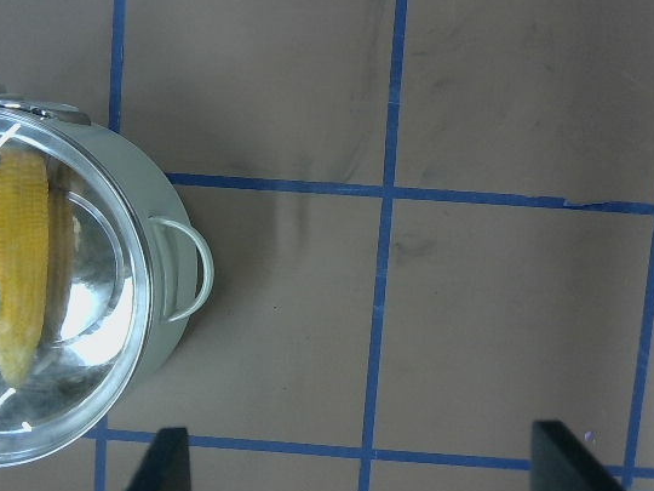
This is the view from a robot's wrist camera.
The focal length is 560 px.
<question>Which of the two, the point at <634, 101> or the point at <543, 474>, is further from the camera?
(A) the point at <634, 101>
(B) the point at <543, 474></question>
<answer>(A) the point at <634, 101></answer>
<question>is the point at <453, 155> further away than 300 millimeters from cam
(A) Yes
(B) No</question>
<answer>(A) Yes</answer>
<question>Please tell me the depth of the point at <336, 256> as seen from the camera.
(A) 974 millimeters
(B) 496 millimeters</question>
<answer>(B) 496 millimeters</answer>
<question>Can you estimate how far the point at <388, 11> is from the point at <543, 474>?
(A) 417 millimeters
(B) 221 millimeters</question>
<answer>(A) 417 millimeters</answer>
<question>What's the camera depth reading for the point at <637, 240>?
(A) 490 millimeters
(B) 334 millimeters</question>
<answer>(A) 490 millimeters</answer>
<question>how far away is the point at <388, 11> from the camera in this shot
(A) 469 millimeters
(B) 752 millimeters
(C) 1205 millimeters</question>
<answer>(A) 469 millimeters</answer>
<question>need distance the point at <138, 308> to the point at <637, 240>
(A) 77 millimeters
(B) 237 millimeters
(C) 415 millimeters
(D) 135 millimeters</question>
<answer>(C) 415 millimeters</answer>
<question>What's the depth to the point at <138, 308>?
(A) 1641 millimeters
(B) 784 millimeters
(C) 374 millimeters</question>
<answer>(C) 374 millimeters</answer>
